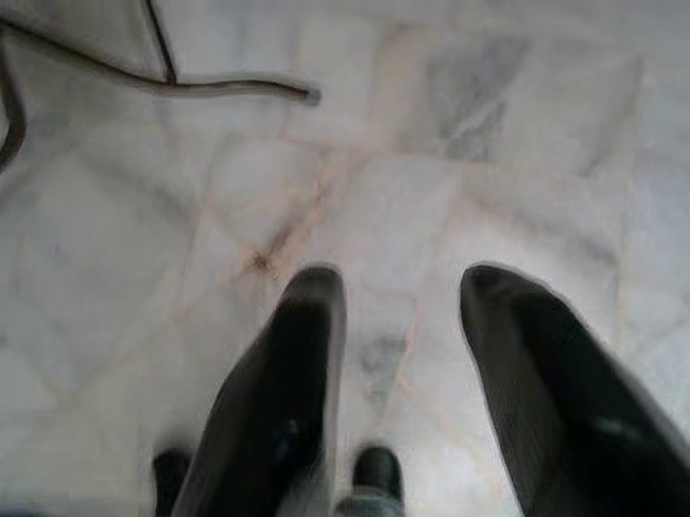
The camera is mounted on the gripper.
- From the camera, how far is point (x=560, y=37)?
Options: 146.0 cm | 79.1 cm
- 79.1 cm
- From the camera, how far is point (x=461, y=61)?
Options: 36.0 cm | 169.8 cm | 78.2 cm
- 78.2 cm
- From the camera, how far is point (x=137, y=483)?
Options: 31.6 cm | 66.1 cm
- 66.1 cm
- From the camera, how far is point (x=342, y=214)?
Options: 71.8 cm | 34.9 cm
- 71.8 cm
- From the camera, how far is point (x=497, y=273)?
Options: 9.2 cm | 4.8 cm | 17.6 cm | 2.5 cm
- 9.2 cm
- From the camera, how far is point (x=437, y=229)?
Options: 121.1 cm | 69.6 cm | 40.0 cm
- 69.6 cm
